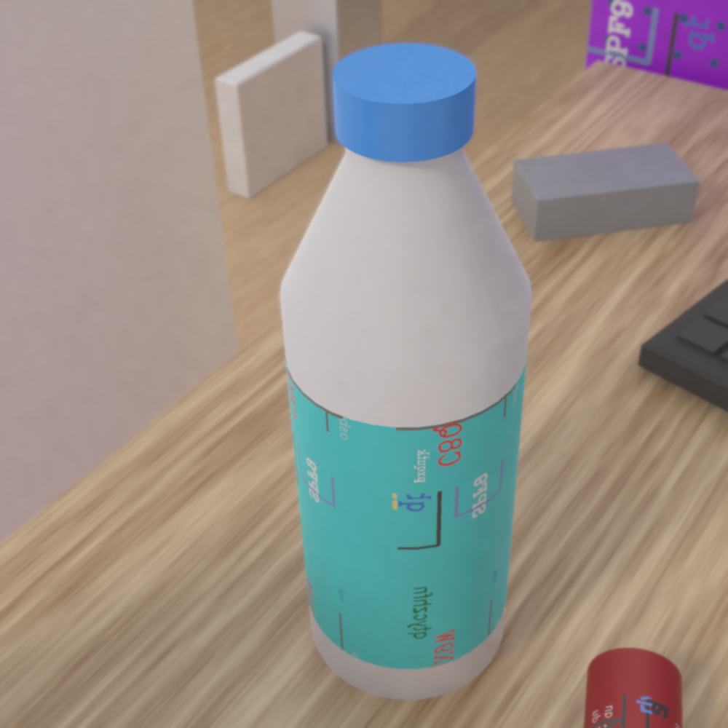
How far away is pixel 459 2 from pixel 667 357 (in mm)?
2768

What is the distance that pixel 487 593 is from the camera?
0.302 m

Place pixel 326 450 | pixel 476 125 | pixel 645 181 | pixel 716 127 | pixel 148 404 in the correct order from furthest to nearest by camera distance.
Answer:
1. pixel 476 125
2. pixel 148 404
3. pixel 716 127
4. pixel 645 181
5. pixel 326 450

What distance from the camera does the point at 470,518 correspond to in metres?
0.275

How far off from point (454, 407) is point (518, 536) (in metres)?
0.131

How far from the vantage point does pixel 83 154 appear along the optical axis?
31.90 inches

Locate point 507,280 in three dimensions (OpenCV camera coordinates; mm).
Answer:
(32, -19, 246)

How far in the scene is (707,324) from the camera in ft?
1.397

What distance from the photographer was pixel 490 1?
2994 mm

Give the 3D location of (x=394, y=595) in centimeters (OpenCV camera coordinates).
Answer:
(0.8, 6.1, 28.8)

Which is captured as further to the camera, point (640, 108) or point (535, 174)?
point (640, 108)

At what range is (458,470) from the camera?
26.2 cm

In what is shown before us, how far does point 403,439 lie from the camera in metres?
0.252

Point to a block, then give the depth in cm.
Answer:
[603, 191], 49.5 cm

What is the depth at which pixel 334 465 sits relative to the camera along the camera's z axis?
0.266 meters

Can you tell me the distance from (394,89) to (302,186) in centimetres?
204.1

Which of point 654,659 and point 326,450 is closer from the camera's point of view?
point 326,450

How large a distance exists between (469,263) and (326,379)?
0.042 metres
